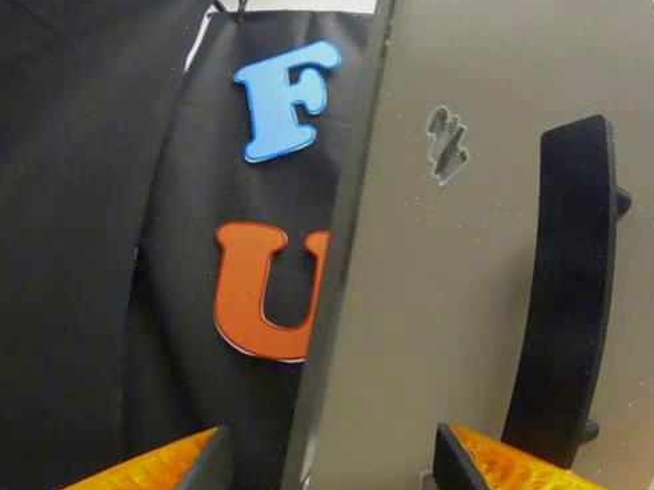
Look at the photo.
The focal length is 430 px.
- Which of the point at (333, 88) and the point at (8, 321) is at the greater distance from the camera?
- the point at (333, 88)
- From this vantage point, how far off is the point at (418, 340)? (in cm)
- 24.6 cm
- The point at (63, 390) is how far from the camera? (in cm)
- 64.4 cm
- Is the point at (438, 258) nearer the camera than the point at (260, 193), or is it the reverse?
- the point at (438, 258)
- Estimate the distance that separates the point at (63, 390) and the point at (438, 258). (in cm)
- 75.0 cm
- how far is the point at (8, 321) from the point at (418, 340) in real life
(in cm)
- 66.4 cm
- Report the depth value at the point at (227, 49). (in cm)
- 101.3 cm
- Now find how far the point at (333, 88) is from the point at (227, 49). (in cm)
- 34.0 cm
